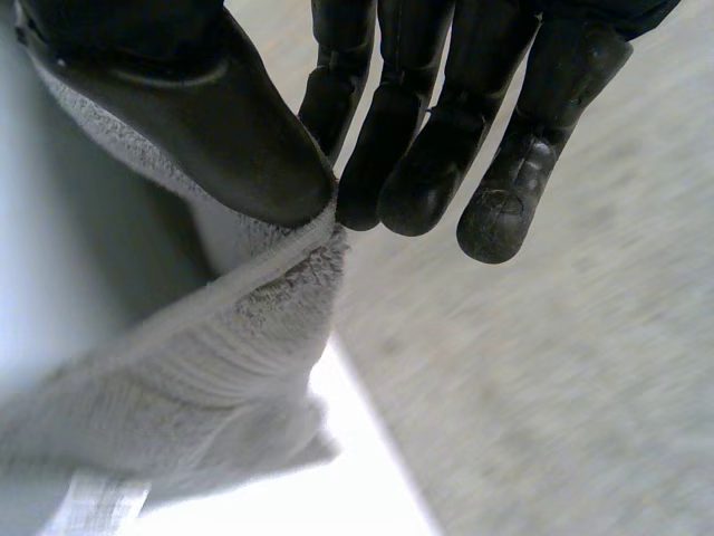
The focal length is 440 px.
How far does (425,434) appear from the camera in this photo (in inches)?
23.59

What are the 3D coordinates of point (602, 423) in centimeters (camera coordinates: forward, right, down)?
(52.9, 30.4, 19.4)

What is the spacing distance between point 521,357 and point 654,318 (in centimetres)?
15.9

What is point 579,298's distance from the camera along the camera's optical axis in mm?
547

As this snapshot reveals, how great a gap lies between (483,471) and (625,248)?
33.5 cm

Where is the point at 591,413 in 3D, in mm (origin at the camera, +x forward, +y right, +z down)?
(534, 292, 183)

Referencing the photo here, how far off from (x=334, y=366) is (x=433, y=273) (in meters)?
0.188

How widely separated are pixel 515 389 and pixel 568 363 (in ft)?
0.237

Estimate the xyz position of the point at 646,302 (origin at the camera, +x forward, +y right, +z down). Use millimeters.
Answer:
(523, 352, 45)

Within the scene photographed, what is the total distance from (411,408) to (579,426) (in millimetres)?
211

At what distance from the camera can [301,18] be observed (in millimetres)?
711

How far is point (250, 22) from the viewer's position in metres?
0.746

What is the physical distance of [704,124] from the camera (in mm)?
517

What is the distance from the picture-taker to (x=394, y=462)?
591 mm

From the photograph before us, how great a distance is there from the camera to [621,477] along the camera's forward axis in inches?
20.41

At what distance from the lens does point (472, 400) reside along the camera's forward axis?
58.1 centimetres

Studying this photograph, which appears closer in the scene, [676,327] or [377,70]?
[676,327]

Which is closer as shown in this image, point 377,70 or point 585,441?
point 585,441

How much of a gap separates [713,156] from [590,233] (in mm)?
157

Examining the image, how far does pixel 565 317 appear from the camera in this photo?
552 mm

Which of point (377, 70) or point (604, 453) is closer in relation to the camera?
point (604, 453)
